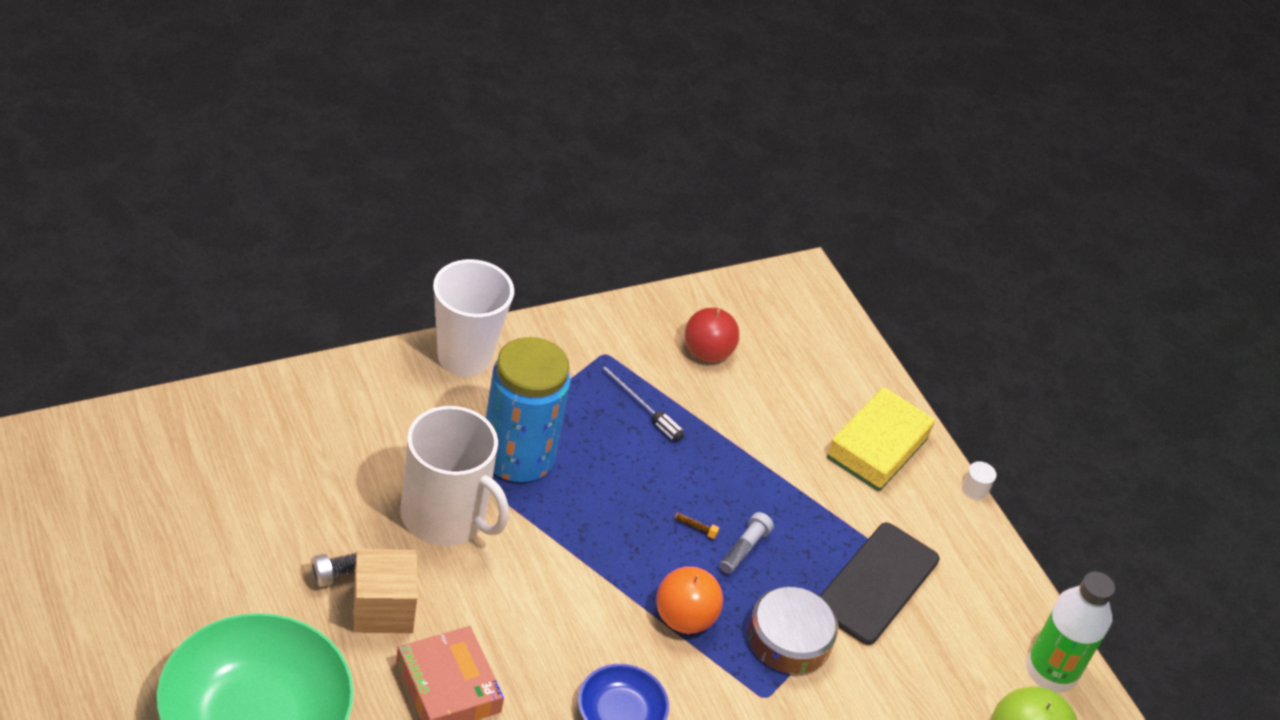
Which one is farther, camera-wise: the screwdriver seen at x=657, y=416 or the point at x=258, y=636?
The screwdriver seen at x=657, y=416.
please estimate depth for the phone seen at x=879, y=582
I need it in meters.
1.93 meters.
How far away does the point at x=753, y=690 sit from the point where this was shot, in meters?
1.83 meters.
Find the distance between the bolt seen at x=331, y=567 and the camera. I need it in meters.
1.82 meters.
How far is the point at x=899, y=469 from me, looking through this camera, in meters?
2.05 meters.
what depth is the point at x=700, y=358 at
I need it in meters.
2.10 meters.
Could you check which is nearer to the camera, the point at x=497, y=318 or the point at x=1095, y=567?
The point at x=497, y=318.
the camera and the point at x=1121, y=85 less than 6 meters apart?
Yep.
